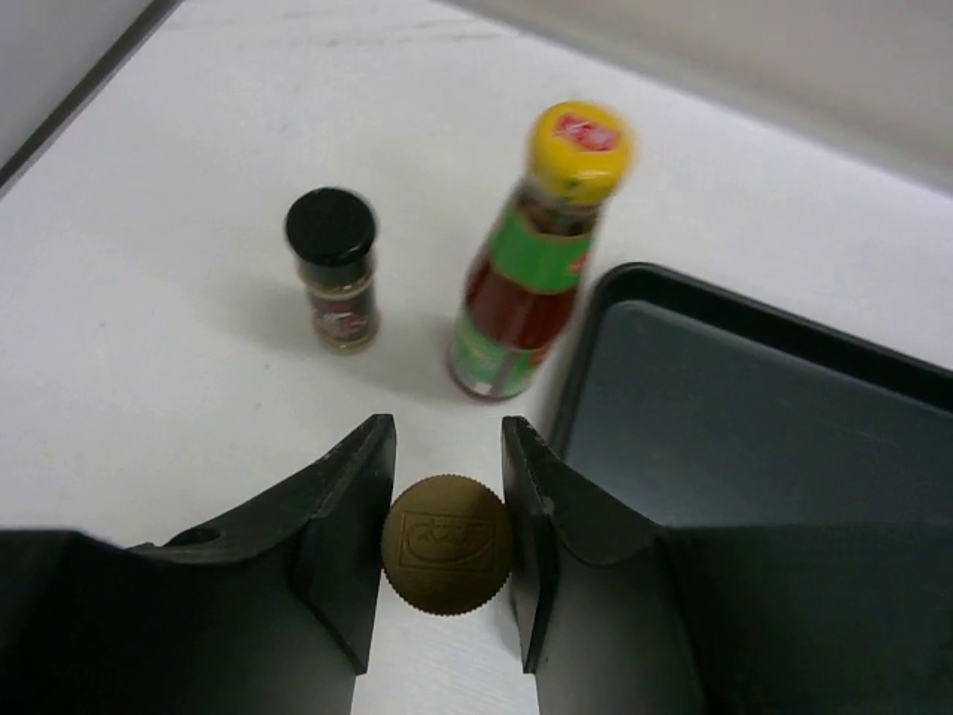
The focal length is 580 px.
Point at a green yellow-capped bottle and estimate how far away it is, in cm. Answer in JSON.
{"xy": [529, 268], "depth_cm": 21.9}
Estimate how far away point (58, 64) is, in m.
0.42
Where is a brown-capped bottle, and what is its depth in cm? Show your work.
Pixel: (448, 547)
Edges: (447, 474), (447, 615)
Apparent span = 615 - 474 = 141 px
True span ≈ 2.6 cm
Depth = focal length · true span / apparent span = 580 · 2.6 / 141 = 10.7 cm
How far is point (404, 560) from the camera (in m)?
0.11
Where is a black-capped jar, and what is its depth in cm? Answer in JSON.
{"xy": [335, 268], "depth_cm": 25.5}
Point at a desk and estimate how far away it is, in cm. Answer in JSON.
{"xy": [180, 374], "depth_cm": 32.9}
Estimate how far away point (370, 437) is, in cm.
12.5
